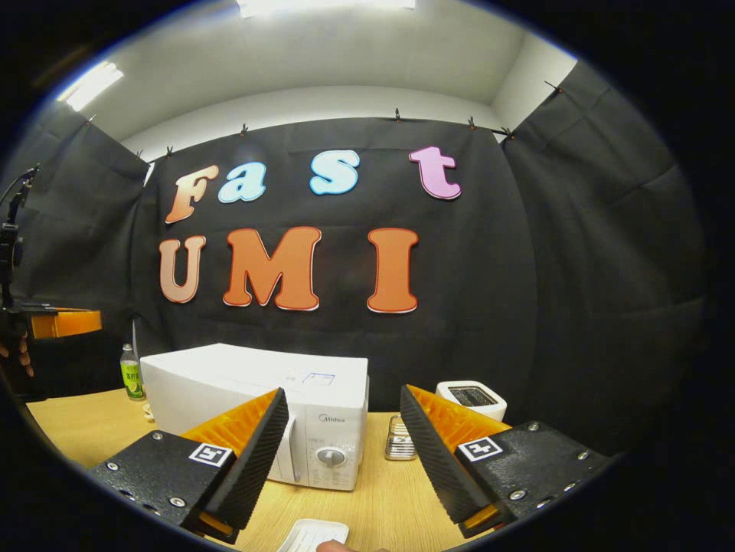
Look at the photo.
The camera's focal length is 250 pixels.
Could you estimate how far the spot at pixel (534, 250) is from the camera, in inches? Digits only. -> 31.0
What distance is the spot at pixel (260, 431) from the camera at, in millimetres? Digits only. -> 87
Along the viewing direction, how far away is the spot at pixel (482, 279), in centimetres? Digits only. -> 76.9
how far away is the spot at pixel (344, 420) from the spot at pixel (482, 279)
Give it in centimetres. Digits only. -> 68.5
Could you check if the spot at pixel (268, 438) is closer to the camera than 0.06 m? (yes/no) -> no
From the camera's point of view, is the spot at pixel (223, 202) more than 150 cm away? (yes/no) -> no
